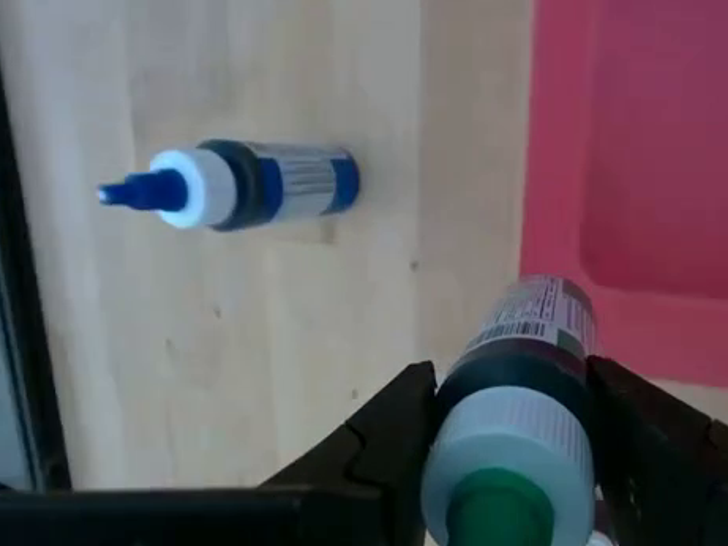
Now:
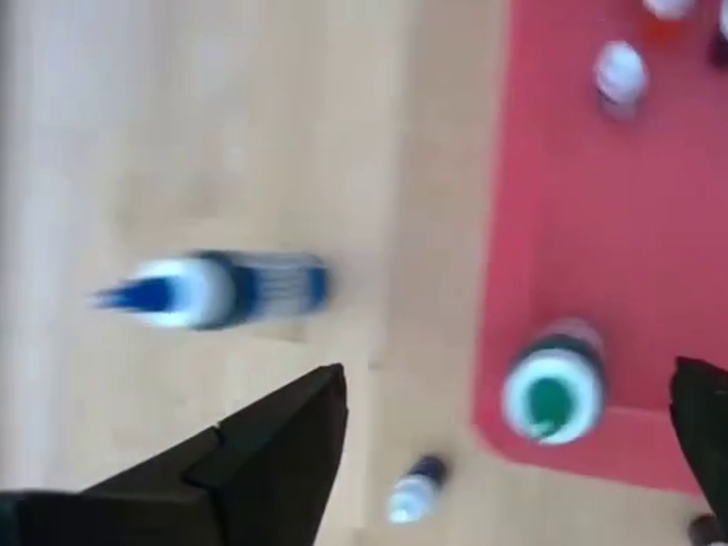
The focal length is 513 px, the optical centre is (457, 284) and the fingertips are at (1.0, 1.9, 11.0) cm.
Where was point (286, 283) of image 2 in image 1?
[306, 176]
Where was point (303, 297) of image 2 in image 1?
[331, 193]
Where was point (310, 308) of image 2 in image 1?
[339, 207]
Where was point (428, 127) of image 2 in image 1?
out of view
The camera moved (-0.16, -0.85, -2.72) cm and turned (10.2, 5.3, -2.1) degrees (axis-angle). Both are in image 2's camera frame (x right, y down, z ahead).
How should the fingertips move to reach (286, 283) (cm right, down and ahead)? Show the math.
Same point in image 1: (306, 176)
Lens distortion: small
Corrected for the turn = (306, 176) rotated by (-10.2, -5.3, 2.1) degrees = (259, 261)
Parallax in x = 259 − 286 = -27 px
Pixels from centre = 259 − 457 = -198 px
Depth = (focal length × move right − pixels from centre × move ahead) ÷ parallax = (513 × (-0.16) − (-198) × (-2.72)) ÷ (-27) = (-82.08 − 538.56) ÷ (-27) = -620.64 ÷ (-27) = 23.0 cm
Right of the camera = (x − centre x) × depth ÷ focal length = (286 − 457) × 23.0 ÷ 513 = -7.7 cm
Down from the camera = (y − centre y) × depth ÷ focal length = (283 − 284) × 23.0 ÷ 513 = 0.0 cm
From the fingertips = (right, down, depth) − fingertips = (-7.7, 0.0, 23.0) − (1.0, 1.9, 11.0) = (-8.7, -1.9, 12.0) cm
Is that point where the fingertips would close? no
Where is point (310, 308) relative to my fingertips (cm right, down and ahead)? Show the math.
Same point in image 1: (339, 207)
Lens distortion: small
Corrected for the turn = (339, 207) rotated by (-10.2, -5.3, 2.1) degrees = (291, 293)
Parallax in x = 291 − 310 = -19 px
Pixels from centre = 291 − 457 = -166 px
Depth = (focal length × move right − pixels from centre × move ahead) ÷ parallax = (513 × (-0.16) − (-166) × (-2.72)) ÷ (-19) = (-82.08 − 451.52) ÷ (-19) = -533.6 ÷ (-19) = 28.1 cm
Right of the camera = (x − centre x) × depth ÷ focal length = (310 − 457) × 28.1 ÷ 513 = -8.1 cm
Down from the camera = (y − centre y) × depth ÷ focal length = (308 − 284) × 28.1 ÷ 513 = 1.3 cm
From the fingertips = (right, down, depth) − fingertips = (-8.1, 1.3, 28.1) − (1.0, 1.9, 11.0) = (-9.1, -0.6, 17.1) cm
Is that point where the fingertips would close? no
